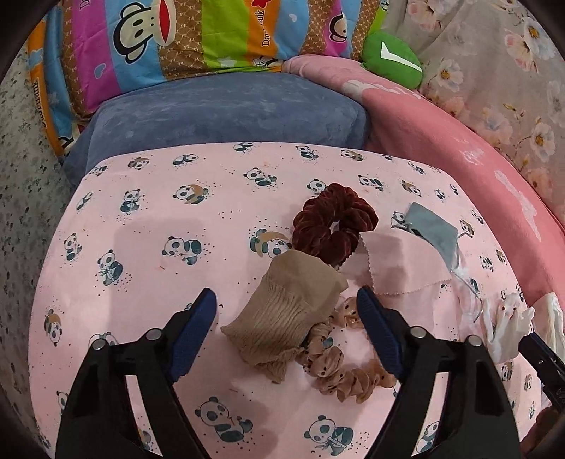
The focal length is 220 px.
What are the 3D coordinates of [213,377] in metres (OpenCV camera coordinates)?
(-0.047, 0.093, 0.109)

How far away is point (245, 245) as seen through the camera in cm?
17.7

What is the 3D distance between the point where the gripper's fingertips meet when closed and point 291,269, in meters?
0.018

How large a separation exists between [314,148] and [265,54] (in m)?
0.590

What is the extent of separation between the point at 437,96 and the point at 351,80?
2.120ft

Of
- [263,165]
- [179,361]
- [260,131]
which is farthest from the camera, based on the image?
[260,131]

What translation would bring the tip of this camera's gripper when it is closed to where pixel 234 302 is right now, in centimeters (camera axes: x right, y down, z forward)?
(-3.7, 1.5, 1.4)

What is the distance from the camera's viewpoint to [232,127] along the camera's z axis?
34.1 cm

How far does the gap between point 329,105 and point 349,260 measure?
18.76 inches

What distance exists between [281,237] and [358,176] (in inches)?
5.58

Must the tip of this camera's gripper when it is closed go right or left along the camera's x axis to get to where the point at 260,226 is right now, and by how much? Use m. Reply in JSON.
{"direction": "left", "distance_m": 0.024}

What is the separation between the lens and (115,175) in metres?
0.209

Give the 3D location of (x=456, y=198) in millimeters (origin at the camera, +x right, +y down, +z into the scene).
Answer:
(298, -58, 296)

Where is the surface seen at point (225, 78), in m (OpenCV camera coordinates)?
(-0.191, -0.469, 0.529)

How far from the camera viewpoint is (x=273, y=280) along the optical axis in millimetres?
124

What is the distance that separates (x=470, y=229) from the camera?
0.250 metres

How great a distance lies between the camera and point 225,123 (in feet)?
1.094

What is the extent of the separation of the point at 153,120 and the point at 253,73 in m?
0.490

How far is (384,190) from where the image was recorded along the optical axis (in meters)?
0.253

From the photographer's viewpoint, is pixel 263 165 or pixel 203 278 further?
pixel 263 165

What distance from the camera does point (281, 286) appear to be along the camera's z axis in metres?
0.120

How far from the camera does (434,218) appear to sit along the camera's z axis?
0.224 metres

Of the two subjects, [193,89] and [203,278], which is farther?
[193,89]

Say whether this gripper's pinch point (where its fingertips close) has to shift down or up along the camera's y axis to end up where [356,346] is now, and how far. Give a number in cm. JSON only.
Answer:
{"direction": "down", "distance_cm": 4.8}

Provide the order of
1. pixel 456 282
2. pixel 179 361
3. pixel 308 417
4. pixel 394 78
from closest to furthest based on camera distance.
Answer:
pixel 179 361 → pixel 308 417 → pixel 456 282 → pixel 394 78

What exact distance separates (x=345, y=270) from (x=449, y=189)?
1.028 ft

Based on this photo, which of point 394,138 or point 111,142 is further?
point 394,138
